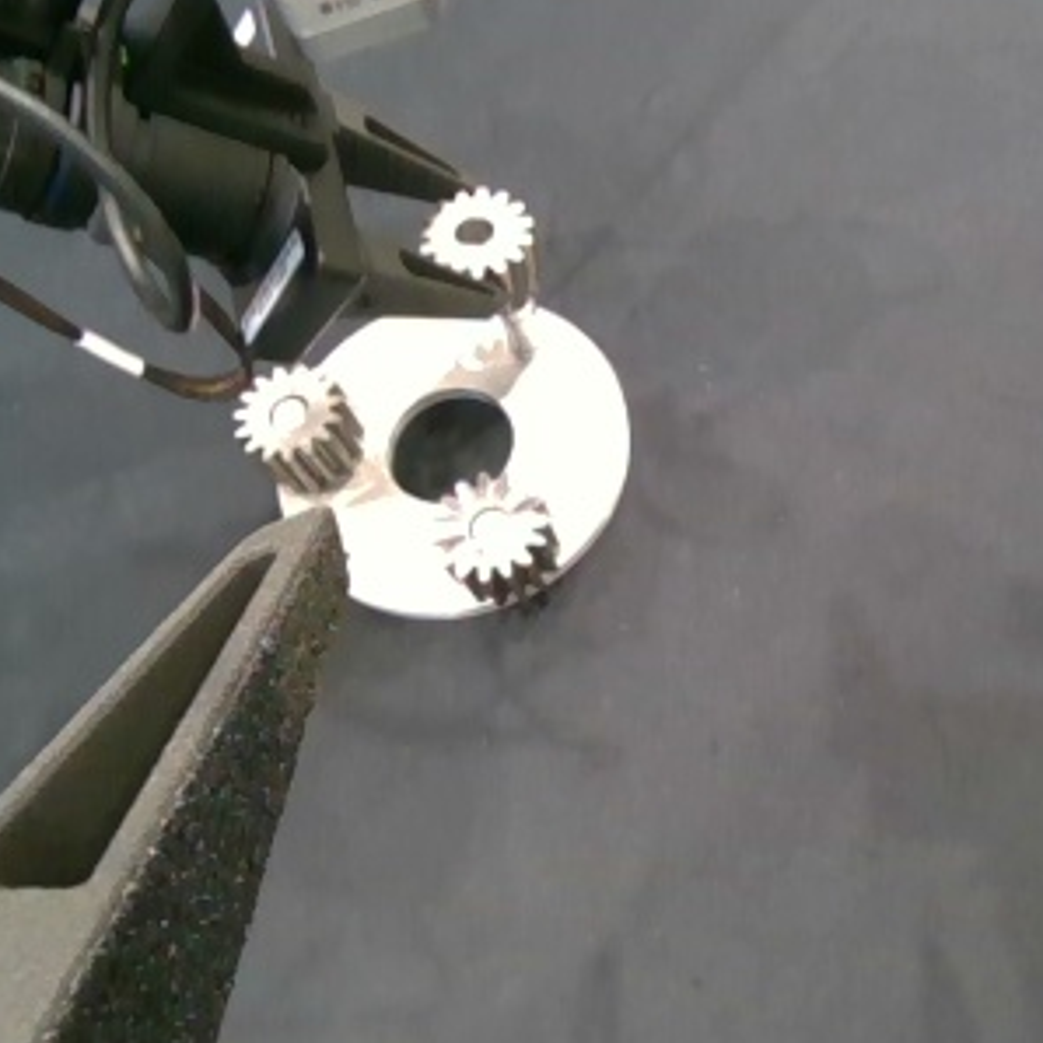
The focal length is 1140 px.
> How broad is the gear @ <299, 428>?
4.6 centimeters.
